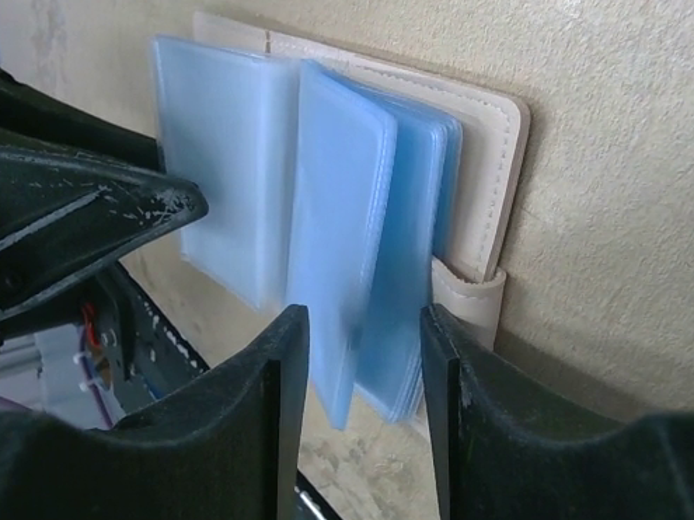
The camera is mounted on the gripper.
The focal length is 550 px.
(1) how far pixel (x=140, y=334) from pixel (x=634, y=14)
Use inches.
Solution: 13.9 in.
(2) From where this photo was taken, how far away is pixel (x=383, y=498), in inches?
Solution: 7.9 in.
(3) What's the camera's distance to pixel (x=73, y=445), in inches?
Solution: 1.5 in.
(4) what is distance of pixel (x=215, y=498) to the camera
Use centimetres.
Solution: 6.1 cm.
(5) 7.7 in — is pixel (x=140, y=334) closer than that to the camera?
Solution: No.
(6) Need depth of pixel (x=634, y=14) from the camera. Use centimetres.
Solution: 9.8 cm.
